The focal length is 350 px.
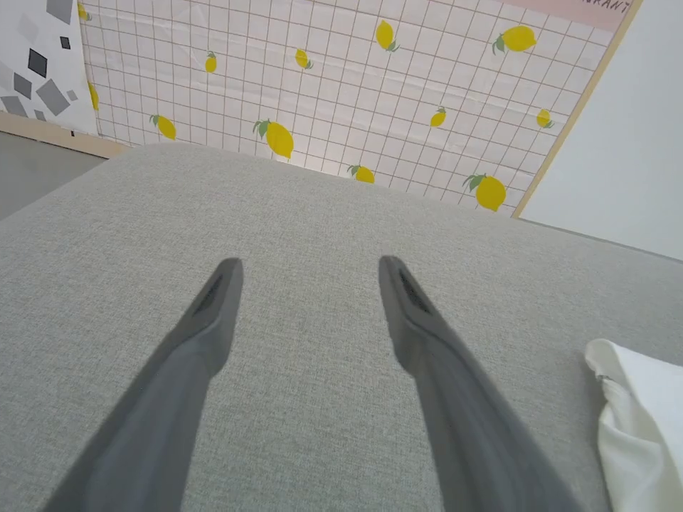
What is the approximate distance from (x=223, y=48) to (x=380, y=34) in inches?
15.29

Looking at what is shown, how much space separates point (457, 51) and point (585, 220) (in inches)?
28.64

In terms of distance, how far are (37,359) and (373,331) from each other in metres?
0.218

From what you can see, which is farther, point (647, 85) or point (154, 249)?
point (647, 85)

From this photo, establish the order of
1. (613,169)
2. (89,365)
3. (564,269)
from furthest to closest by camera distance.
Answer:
(613,169) → (564,269) → (89,365)

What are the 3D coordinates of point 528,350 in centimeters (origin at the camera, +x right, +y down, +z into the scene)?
(14.2, 7.2, 28.7)

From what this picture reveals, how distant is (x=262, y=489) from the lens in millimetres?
175

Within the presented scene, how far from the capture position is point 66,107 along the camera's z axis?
0.950m

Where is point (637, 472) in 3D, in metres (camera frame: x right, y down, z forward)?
(0.169, 0.124, 0.215)

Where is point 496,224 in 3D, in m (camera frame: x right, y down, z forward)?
(0.188, -0.039, 0.456)

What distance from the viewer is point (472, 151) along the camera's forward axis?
939 mm

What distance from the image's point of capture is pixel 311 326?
258 millimetres

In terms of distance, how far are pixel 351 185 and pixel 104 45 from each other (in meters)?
0.893

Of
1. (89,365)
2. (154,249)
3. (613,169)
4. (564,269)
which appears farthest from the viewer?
(613,169)

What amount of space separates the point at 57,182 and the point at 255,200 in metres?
0.868

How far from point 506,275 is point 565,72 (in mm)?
713

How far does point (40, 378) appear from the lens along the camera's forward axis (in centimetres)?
17.7

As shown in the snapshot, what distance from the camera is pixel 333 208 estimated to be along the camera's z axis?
0.394 metres

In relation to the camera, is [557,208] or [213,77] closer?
[213,77]

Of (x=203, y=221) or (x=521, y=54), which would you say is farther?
(x=521, y=54)

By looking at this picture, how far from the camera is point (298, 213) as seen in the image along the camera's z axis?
371mm

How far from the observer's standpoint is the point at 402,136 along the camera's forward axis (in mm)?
933

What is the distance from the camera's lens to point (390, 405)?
226 millimetres
